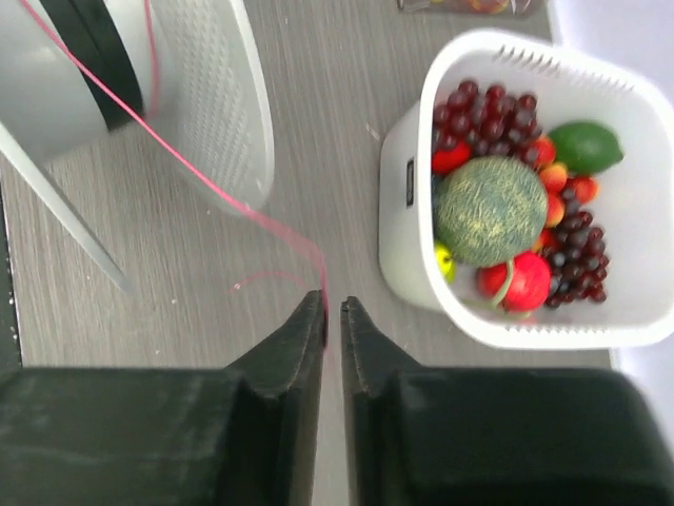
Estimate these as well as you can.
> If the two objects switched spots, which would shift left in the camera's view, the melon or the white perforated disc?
The melon.
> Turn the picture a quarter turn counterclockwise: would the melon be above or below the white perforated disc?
Above.
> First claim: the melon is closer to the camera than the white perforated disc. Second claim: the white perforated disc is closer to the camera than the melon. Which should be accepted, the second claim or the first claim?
The second claim.
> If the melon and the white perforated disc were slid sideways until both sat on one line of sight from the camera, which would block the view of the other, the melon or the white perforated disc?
The white perforated disc.
